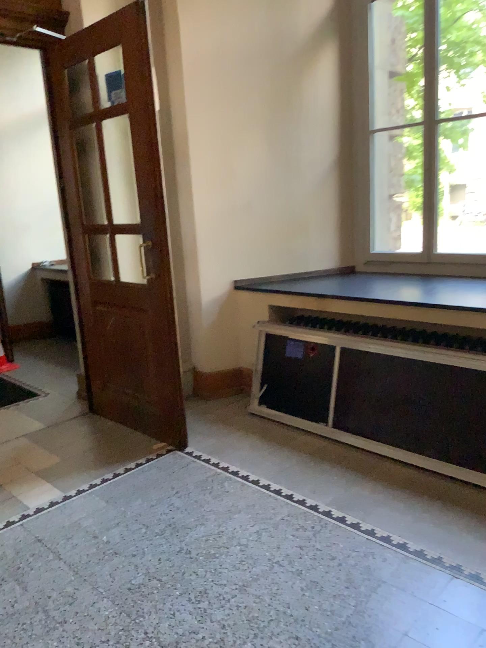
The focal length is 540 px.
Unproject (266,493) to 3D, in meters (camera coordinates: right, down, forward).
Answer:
(0.13, 0.93, 2.86)

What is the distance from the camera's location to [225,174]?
409 centimetres

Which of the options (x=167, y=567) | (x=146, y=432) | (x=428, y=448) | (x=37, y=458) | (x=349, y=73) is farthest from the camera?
(x=349, y=73)

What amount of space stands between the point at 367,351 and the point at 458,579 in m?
1.47

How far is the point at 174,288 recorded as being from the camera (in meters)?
4.30

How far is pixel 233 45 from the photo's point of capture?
3.93 meters

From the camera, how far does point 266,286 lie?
13.7 feet

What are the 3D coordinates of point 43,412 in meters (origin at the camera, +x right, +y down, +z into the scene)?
(-1.54, 0.74, 4.18)

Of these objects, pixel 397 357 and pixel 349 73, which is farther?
pixel 349 73

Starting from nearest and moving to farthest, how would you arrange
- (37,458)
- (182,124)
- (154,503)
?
(154,503), (37,458), (182,124)

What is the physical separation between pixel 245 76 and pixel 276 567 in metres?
3.33

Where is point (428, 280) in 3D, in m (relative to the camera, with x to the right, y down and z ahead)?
(1.41, -0.27, 4.09)

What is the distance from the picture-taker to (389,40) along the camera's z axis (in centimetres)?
428

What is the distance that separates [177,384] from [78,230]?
1412mm

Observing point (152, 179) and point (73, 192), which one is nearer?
point (152, 179)

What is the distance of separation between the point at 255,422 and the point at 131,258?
146 centimetres

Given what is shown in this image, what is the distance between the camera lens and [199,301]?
4262 millimetres

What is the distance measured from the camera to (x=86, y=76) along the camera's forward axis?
3.43m

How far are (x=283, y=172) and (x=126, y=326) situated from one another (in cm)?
174

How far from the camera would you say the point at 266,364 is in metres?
3.92

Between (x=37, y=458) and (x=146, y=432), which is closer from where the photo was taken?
(x=37, y=458)

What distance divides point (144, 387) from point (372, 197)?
7.77 ft

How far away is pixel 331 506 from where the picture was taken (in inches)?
106
